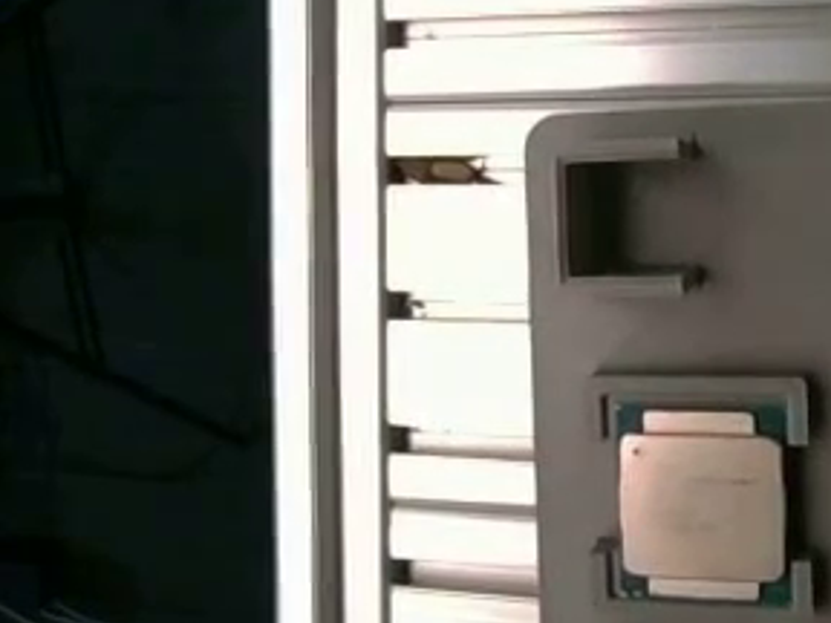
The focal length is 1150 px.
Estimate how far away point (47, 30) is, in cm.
144.4
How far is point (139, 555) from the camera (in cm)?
142.3
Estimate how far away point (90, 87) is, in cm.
143.0
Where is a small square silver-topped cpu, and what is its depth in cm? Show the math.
Location: (702, 497)
Edge pixels: (621, 509), (783, 509)
Size in the image = 783 - 621 = 162 px
True size ~ 4.1 cm
Depth = focal length * true size / size in the image = 1150 * 4.1 / 162 = 29.1 cm
